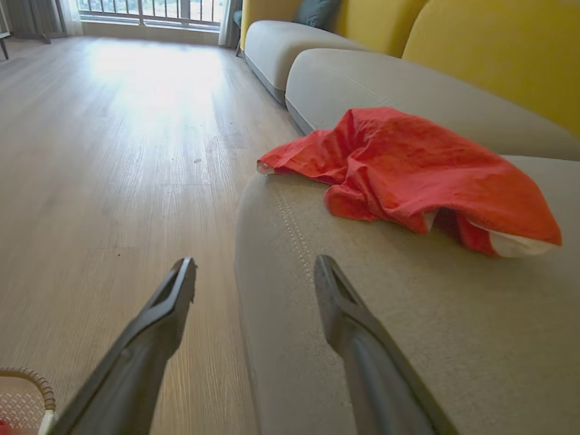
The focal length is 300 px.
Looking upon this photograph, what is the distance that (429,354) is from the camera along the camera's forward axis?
0.703 ft

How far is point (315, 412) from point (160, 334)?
0.643 feet

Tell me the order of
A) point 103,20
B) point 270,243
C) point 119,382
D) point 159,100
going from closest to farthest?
point 119,382 → point 270,243 → point 159,100 → point 103,20

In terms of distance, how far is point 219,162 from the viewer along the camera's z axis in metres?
1.128

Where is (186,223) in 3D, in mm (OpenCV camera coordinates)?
(-290, 19, 817)

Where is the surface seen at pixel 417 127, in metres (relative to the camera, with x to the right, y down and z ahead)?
(0.127, -0.090, 0.319)

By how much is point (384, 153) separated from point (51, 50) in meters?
2.954

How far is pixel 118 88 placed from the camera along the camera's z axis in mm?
1621

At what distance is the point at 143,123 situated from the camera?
1.298 m

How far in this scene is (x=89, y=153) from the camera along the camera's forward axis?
1.026 meters

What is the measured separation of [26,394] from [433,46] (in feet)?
5.867

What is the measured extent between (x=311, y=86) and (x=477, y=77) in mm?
646

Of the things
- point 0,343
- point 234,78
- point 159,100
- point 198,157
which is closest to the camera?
point 0,343

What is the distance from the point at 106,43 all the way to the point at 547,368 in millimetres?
3433

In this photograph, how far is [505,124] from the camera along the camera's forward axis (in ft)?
2.557

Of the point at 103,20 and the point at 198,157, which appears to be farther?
the point at 103,20

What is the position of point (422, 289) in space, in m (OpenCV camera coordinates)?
(0.106, 0.059, 0.259)

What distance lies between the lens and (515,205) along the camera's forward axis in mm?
258

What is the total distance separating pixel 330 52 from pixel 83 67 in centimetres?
168.2

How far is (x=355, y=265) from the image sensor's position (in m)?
0.280

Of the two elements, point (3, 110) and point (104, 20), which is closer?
point (3, 110)

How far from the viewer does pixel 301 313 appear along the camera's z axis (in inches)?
10.88

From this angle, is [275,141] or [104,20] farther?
[104,20]
